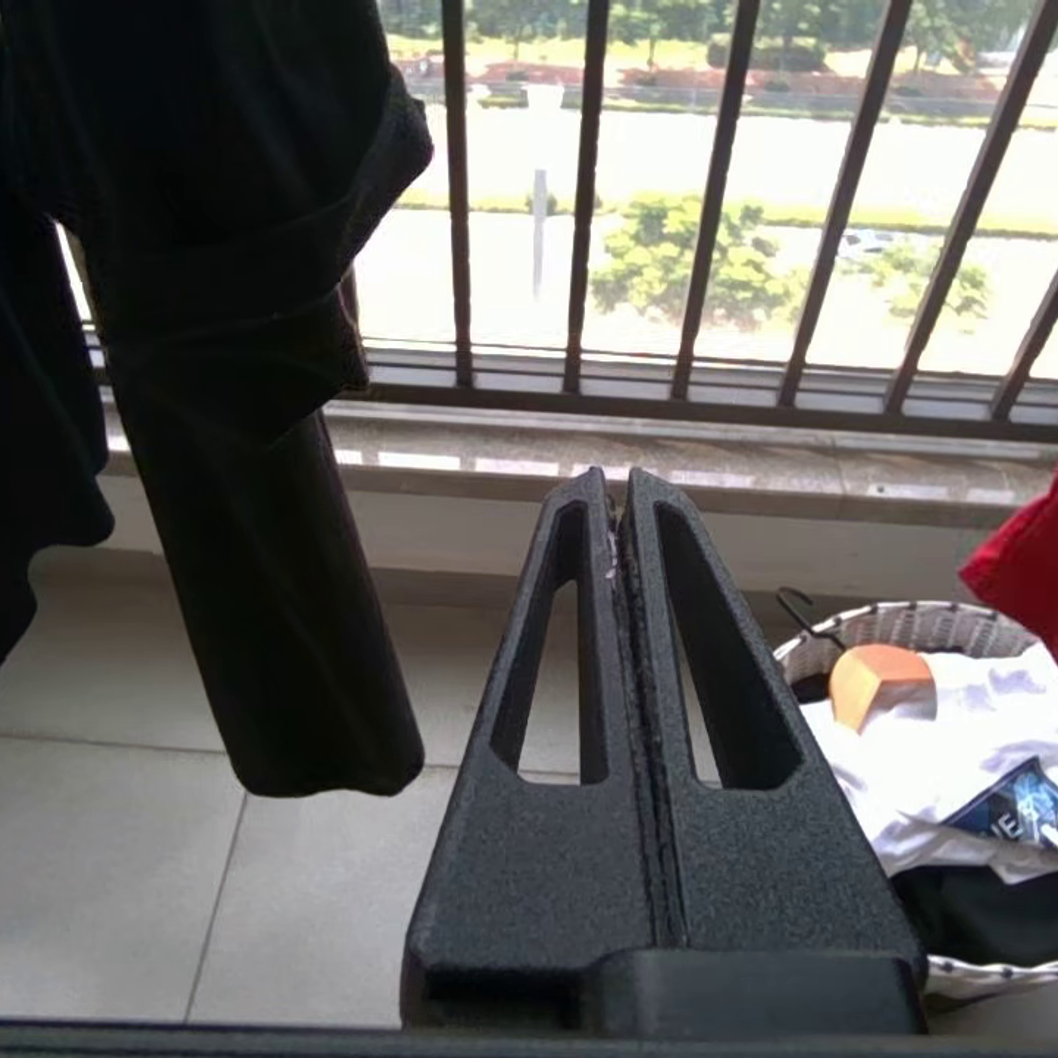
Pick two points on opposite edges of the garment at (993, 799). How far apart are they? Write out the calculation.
Actual size: about 21.1 cm
Endpoints: (968, 657), (1008, 881)
Size in pixels = sqrt((1008 - 968)^2 + (881 - 657)^2) = 228 px
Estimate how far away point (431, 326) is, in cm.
123.6
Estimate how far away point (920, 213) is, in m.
1.112
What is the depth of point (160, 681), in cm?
118.9
